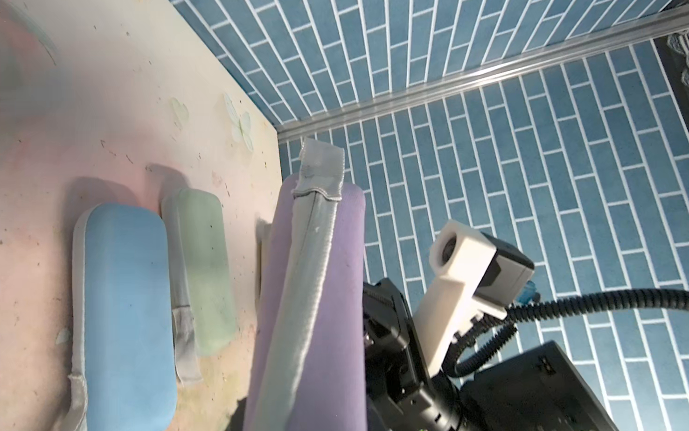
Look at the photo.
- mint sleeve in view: yes
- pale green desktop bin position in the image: not in the image
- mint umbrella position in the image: not found
